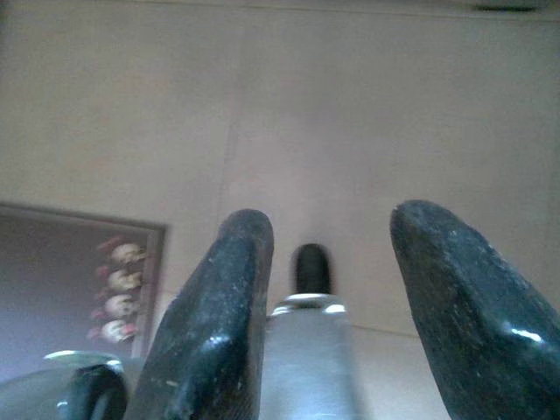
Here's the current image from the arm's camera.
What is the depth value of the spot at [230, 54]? About 696 mm
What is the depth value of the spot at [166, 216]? About 688 mm
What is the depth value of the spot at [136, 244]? About 692 mm
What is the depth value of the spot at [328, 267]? About 634 mm
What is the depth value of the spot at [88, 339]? About 693 mm
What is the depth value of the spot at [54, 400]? About 239 mm
